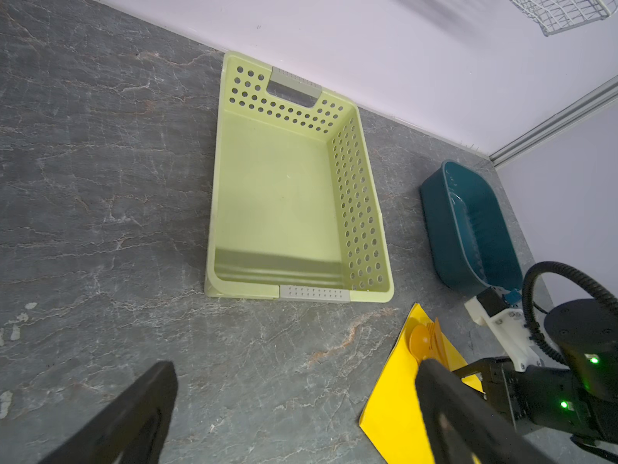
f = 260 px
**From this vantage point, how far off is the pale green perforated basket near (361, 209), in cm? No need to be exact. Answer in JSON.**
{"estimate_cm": 37}

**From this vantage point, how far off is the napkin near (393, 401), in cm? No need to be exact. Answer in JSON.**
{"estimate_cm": 35}

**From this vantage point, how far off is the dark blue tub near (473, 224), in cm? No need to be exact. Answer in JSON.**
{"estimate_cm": 59}

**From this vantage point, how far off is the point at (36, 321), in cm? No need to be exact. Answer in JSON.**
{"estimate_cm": 21}

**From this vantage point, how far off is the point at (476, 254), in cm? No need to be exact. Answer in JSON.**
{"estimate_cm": 57}

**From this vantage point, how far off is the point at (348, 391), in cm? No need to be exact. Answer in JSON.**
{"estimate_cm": 33}

